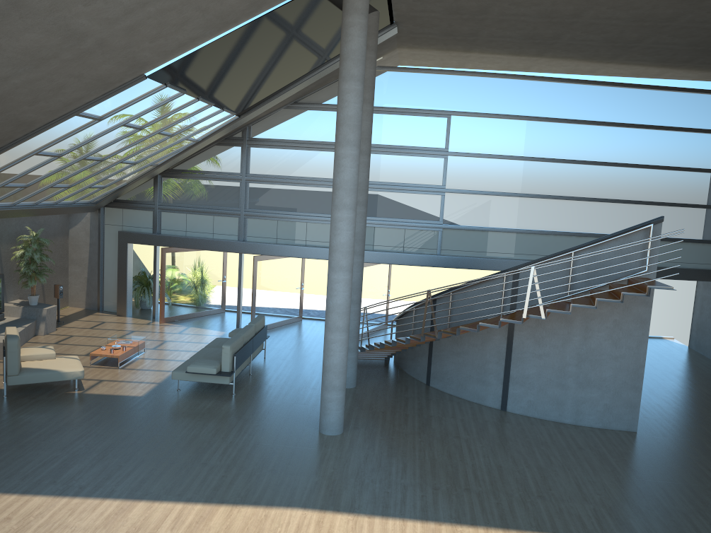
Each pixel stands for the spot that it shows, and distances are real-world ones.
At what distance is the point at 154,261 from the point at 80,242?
2.42 metres

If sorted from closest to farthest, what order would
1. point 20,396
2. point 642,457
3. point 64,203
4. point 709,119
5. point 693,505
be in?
point 693,505, point 642,457, point 20,396, point 64,203, point 709,119

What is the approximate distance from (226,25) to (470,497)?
7.17m

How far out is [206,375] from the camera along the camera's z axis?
36.5 ft

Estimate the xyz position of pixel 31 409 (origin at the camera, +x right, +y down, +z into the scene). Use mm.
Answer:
(-5129, 2268, 9950)

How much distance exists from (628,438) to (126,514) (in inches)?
304

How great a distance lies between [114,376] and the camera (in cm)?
1182

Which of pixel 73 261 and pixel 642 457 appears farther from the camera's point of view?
pixel 73 261

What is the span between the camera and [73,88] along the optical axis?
8.57 metres

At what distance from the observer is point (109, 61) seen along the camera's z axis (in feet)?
27.0

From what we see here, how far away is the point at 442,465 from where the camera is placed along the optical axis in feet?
28.9

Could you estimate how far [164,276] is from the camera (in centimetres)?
1614

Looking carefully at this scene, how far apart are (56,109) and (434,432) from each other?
748 centimetres

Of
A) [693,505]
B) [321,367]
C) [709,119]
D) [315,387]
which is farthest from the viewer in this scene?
[709,119]

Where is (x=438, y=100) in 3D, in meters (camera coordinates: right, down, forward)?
(2.00, -4.01, 15.14)

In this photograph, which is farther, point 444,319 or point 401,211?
point 401,211

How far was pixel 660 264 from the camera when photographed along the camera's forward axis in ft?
52.4

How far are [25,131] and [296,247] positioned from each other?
7.25m

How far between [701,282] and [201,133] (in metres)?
13.5

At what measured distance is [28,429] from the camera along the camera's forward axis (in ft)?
30.2

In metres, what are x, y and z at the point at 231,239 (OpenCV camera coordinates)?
(-3.17, -0.70, 16.05)

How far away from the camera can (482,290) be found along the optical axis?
1131 cm

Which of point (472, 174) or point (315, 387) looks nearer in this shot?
point (315, 387)
